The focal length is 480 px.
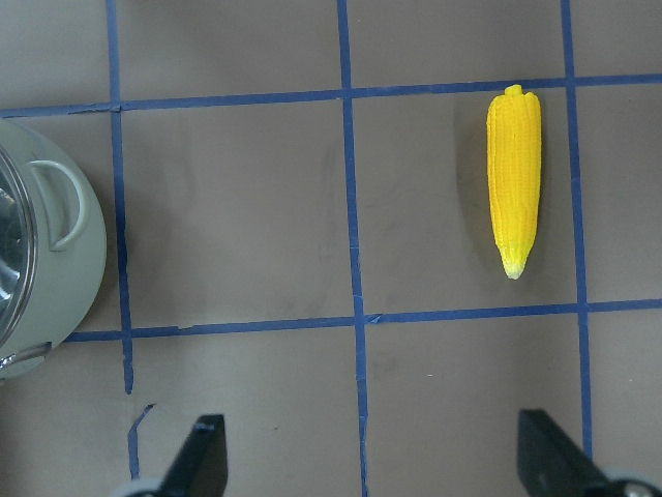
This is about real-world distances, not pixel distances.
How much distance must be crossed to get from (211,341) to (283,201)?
6.53 inches

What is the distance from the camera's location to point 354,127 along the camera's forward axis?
502 millimetres

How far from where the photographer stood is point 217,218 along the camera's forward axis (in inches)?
19.81

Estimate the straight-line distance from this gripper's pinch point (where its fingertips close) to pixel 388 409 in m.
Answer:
0.37

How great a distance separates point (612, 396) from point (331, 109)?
42.7cm

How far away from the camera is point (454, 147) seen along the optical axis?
0.50 m

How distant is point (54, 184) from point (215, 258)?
0.17 meters

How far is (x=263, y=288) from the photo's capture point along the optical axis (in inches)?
19.91

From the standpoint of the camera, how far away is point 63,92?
1.633 feet

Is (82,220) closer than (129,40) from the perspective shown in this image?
Yes

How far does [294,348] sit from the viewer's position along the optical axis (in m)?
0.51

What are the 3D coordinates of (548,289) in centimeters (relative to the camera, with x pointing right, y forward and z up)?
(22.9, 50.8, -4.1)

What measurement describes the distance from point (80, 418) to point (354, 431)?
29.1cm

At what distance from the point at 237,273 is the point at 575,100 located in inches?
15.71

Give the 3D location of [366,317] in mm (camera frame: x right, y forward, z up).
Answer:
(36, 508, -71)

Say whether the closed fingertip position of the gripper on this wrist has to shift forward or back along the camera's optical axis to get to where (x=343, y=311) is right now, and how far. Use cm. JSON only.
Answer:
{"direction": "forward", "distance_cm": 34.7}

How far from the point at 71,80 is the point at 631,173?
594 millimetres

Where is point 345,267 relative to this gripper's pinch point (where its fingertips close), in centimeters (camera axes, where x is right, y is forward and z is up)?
(0.2, 34.5, 4.0)

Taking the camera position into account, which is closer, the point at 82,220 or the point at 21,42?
the point at 82,220

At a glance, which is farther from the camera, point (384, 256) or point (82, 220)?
point (384, 256)

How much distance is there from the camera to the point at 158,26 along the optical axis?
1.631 ft

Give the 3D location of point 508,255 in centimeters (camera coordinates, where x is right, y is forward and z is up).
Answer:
(17.5, 47.8, -0.5)

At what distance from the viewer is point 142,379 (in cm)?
50.7

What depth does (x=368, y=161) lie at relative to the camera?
50.3cm

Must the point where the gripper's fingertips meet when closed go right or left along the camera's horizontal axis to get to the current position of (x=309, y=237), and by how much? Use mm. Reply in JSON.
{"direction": "left", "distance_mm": 36}
